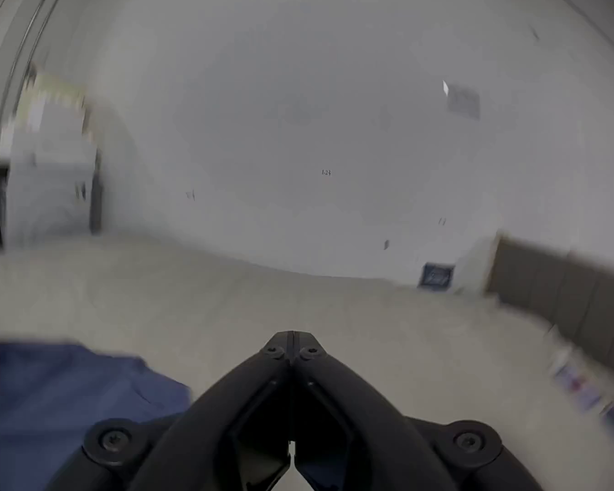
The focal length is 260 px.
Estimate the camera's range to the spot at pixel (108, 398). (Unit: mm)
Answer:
approximately 260 millimeters
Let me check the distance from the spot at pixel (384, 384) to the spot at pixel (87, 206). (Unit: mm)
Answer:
approximately 1536 millimeters
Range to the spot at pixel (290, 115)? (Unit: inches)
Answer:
approximately 43.1 inches
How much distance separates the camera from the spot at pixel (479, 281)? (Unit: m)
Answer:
approximately 1.215 meters
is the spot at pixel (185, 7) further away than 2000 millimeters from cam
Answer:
no
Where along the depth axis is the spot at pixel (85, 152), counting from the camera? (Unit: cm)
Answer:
approximately 97.7 centimeters
